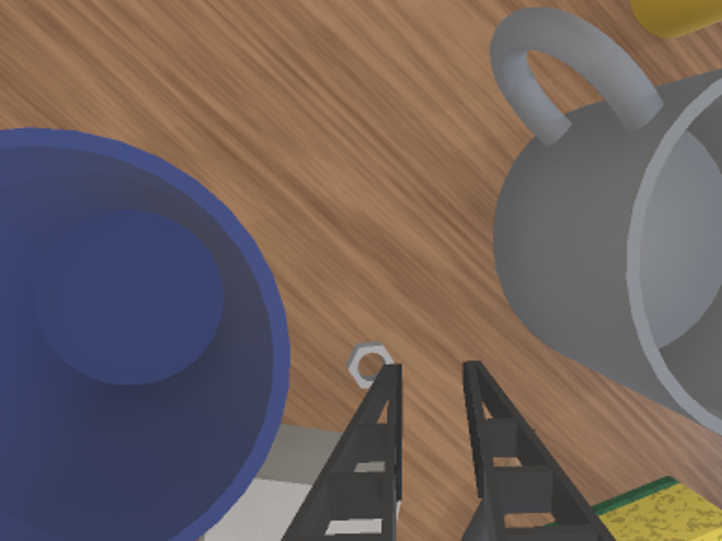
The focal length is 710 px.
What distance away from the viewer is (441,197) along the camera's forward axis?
22.1 cm

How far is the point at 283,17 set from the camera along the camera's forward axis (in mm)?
209

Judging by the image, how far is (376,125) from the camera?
216mm

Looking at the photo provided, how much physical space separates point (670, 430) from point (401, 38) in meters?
0.162

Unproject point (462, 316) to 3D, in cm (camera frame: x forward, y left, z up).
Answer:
(22.6, -3.3, -1.5)

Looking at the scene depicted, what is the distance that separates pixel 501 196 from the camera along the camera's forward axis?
221mm

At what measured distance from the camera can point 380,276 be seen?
221mm

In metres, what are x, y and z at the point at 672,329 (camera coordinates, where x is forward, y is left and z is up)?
(0.233, -0.106, -0.020)

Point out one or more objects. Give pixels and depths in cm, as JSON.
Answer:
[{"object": "nut", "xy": [360, 354], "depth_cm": 21.5}, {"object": "cup", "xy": [41, 361], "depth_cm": 19.6}]

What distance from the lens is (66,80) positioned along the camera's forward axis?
0.202 meters

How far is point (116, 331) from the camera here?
0.679 ft

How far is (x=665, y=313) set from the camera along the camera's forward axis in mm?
232
